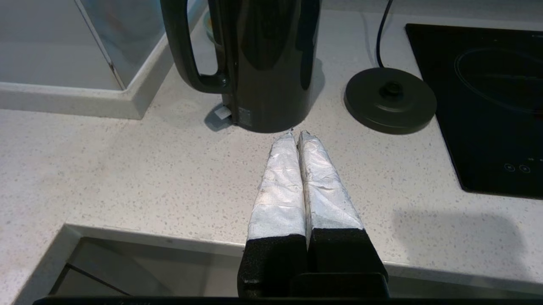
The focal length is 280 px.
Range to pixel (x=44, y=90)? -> I'd say 41.1 centimetres.
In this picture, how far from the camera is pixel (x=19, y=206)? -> 33.7 centimetres from the camera.
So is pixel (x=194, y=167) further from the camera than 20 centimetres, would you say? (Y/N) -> Y
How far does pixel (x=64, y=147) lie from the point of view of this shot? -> I'd estimate 39.5 centimetres.
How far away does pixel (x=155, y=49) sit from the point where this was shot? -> That's 47.5 centimetres.
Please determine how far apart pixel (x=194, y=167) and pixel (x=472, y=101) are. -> Roughly 45.0 centimetres.
